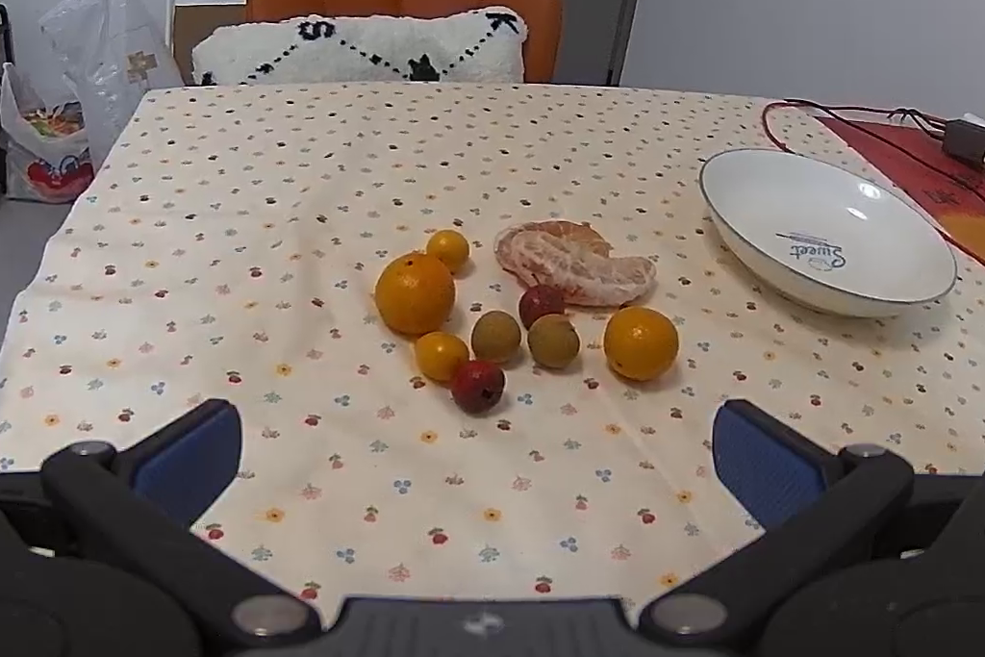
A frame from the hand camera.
**In a horizontally flipped copy of this photo, which side would the small orange fruit at column 642, row 341 be on compared with the red fruit at column 481, row 381, left or right?
Options: left | right**
left

**Turned a quarter turn counterclockwise, would the red fruit at column 481, row 381 sit above the small orange fruit at column 642, row 341 in the picture?
Options: no | yes**
no

